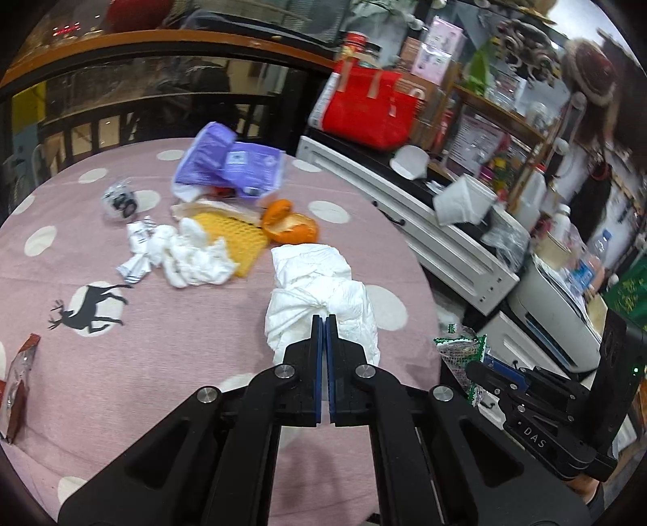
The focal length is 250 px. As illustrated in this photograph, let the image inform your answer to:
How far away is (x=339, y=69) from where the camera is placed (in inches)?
24.42

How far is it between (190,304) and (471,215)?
0.59 metres

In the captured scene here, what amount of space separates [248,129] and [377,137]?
930mm

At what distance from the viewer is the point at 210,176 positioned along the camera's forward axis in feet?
0.82

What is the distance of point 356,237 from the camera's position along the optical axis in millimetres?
385

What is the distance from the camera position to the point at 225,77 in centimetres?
119.6

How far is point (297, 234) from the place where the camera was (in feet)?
0.98

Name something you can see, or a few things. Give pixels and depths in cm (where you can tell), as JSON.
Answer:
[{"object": "small crumpled black-and-white wrapper", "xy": [119, 200], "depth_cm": 22.3}, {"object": "red snack wrapper", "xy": [18, 380]}, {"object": "big crumpled white tissue", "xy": [320, 295], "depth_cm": 13.8}, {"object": "pink dotted table", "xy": [162, 364], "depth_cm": 16.0}, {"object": "black railing", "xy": [121, 109]}]

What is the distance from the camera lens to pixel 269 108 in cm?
119.0

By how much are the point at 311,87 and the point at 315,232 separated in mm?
1123

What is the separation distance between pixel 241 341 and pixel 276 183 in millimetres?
185

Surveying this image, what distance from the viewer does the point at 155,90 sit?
2.499 ft

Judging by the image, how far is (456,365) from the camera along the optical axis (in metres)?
0.19

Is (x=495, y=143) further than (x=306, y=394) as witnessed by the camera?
Yes

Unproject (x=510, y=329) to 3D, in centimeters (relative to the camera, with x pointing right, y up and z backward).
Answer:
(51.4, -18.7, -52.7)

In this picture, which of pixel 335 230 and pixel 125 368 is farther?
pixel 335 230

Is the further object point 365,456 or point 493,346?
point 493,346

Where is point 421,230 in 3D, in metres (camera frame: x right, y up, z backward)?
(0.254, 0.082, -0.616)
